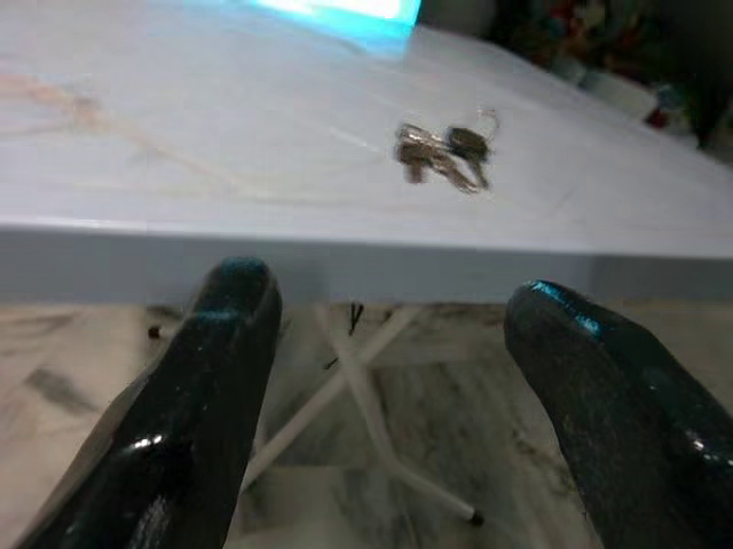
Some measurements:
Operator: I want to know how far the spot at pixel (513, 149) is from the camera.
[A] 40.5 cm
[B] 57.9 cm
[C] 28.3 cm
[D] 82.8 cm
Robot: [A]
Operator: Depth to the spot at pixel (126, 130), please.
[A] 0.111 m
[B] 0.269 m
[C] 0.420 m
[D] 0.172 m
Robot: [B]
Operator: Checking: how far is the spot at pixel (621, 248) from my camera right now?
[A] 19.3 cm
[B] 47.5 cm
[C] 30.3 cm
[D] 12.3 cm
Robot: [C]
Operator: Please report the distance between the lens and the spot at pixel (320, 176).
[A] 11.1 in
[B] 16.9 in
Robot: [A]
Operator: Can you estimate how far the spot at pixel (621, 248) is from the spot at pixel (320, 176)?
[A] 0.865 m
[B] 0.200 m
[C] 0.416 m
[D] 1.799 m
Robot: [B]
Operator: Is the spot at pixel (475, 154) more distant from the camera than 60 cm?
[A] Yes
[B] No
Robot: [B]
